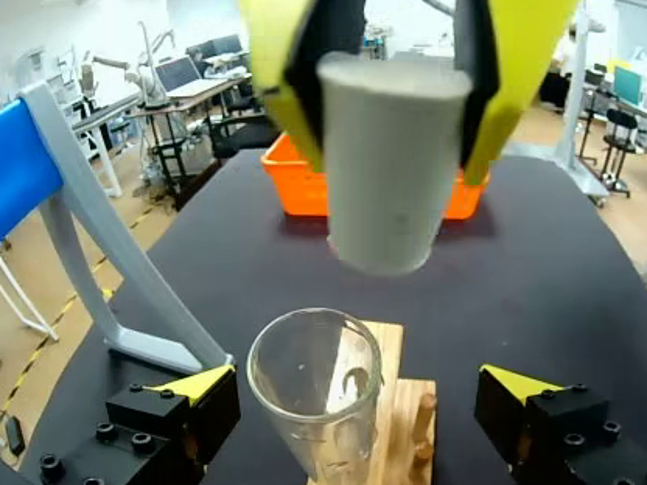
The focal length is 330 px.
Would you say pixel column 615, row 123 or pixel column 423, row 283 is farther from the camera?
Pixel column 615, row 123

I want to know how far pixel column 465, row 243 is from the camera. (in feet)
About 1.2 feet

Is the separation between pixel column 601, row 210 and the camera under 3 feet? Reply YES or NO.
NO

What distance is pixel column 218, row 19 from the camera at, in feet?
About 14.7 feet

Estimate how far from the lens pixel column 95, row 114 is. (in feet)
About 8.1 feet

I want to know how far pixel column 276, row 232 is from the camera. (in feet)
About 1.4 feet

